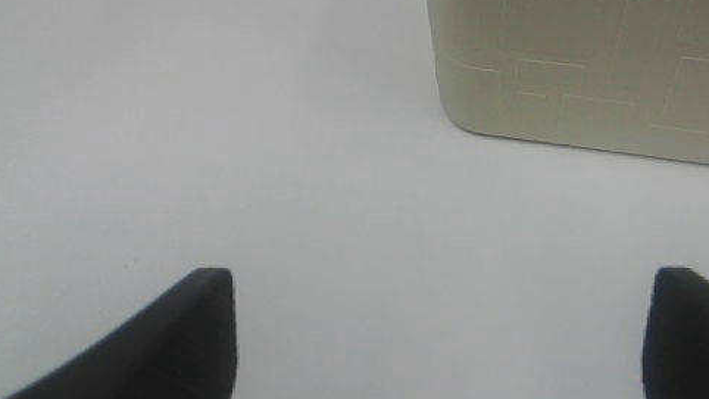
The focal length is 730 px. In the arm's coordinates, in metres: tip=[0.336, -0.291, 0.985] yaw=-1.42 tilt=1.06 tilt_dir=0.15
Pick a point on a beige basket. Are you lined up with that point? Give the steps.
Beige basket: at (631, 65)
Where the gripper would land if lowered straight down: below the picture
Error right in the picture ≈ 0.103 m
Error up in the picture ≈ 0.209 m
Picture right, in the arm's axes = (cos(yaw), sin(yaw)) = (cos(-1.42), sin(-1.42)) = (0.150, -0.989)
Picture up, in the arm's axes = (-sin(yaw), cos(yaw)) = (0.989, 0.150)
Move = error right × picture right + error up × picture up = 0.103 × (0.150, -0.989) + 0.209 × (0.989, 0.150) = (0.222, -0.071) m
New position = tip + move = (0.336, -0.291) + (0.222, -0.071) = (0.558, -0.362) m
Distance to move = √(0.222² + (-0.071)²) = 0.233 m
Lined up (within 0.02 m)? 0.233 ≥ 0.02, so no
